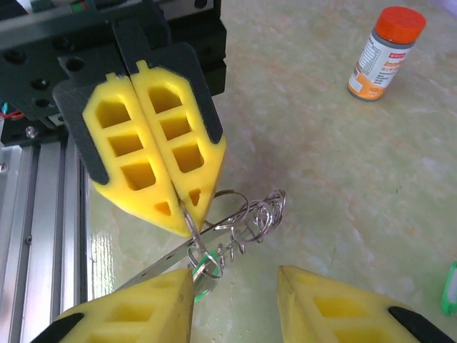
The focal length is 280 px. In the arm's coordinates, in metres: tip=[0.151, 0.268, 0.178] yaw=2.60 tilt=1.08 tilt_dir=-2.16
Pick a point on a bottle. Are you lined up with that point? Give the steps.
Bottle: pixel (398, 26)
Going straight down, the gripper lands at: (223, 338)
Gap right in the picture: about 0.198 m
Gap up in the picture: about 0.290 m
Picture right, in the arm's axes = (cos(yaw), sin(yaw)) = (cos(2.60), sin(2.60)) = (-0.857, 0.516)
Picture up, in the arm's axes = (-sin(yaw), cos(yaw)) = (-0.516, -0.857)
Move = gap right * picture right + gap up * picture up = 0.198 * (-0.857, 0.516) + 0.290 * (-0.516, -0.857) = (-0.319, -0.146) m
Goal = tip + move = (0.151, 0.268) + (-0.319, -0.146) = (-0.168, 0.122) m
Distance to move = sqrt((-0.319)^2 + (-0.146)^2) = 0.351 m
Lined up (within 0.02 m)? 0.351 >= 0.02, so no
